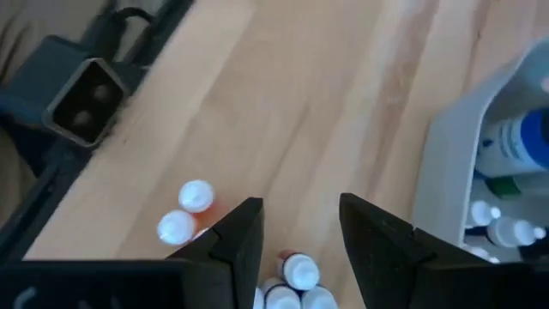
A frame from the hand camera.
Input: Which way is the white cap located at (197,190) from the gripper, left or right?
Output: It's left for the white cap located at (197,190).
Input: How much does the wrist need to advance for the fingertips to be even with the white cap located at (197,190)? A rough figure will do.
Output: 1 in along the approach axis.
